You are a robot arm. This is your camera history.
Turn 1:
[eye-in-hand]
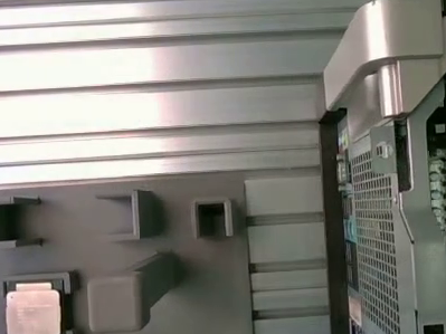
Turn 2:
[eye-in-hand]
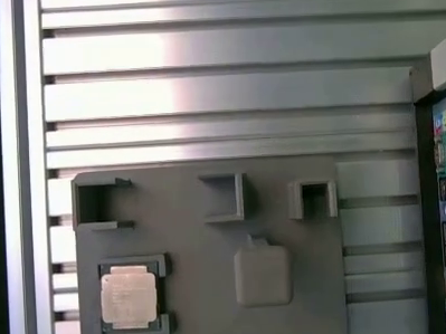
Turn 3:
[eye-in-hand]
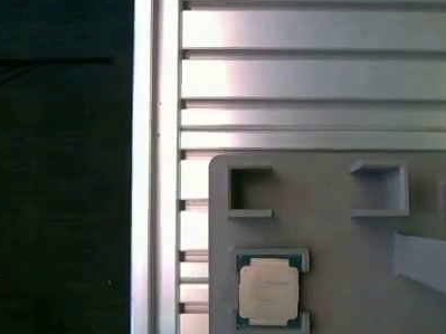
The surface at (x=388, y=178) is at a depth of 322 millimetres.
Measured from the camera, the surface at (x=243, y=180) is 341 millimetres away.
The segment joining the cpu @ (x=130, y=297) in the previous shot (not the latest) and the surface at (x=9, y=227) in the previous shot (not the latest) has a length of 123 millimetres.
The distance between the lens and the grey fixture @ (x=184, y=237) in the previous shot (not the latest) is 365 millimetres.
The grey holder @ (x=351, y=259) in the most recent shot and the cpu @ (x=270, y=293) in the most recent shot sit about 69 millimetres from each other.
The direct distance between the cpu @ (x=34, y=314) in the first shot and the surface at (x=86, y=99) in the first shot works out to 182 millimetres.
